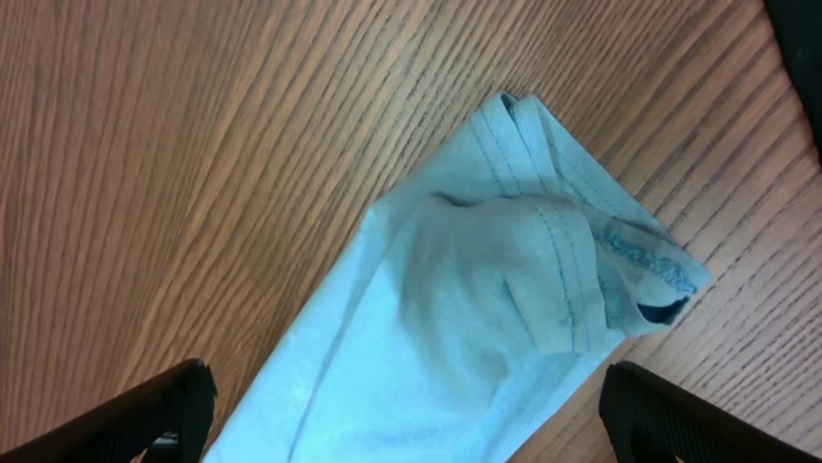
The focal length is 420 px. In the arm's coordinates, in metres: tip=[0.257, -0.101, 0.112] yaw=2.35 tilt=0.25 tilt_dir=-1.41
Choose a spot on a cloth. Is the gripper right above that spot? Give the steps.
Cloth: at (509, 265)
Spot straight below the gripper: (447, 264)
Error right in the image ≈ 0.024 m
Error up in the image ≈ 0.003 m
Image right, in the arm's axes = (cos(yaw), sin(yaw)) = (cos(2.35), sin(2.35)) = (-0.703, 0.711)
Image up, in the arm's axes = (-sin(yaw), cos(yaw)) = (-0.711, -0.703)
Move = error right × image right + error up × image up = 0.024 × (-0.703, 0.711) + 0.003 × (-0.711, -0.703) = (-0.019, 0.015) m
Goal = tip + move = (0.257, -0.101) + (-0.019, 0.015) = (0.238, -0.086) m
Length of the move = √((-0.019)² + 0.015²) = 0.024 m
Lined up (within 0.02 m)? 0.024 ≥ 0.02, so no
